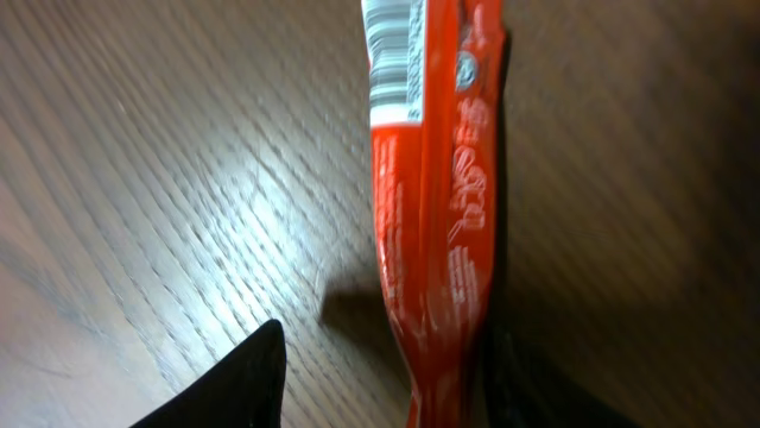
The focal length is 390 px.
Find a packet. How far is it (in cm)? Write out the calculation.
Position in the image: (434, 37)
Opposite edges: (375, 215), (494, 208)
Apparent span = √((494 − 375)² + (215 − 208)²) = 119 px
Actual span ≈ 2.7 cm
Depth = focal length × actual span ÷ apparent span = 390 × 2.7 ÷ 119 = 8.8 cm
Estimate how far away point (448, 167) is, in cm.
8.4
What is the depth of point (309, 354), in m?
0.110
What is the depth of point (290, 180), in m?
0.106
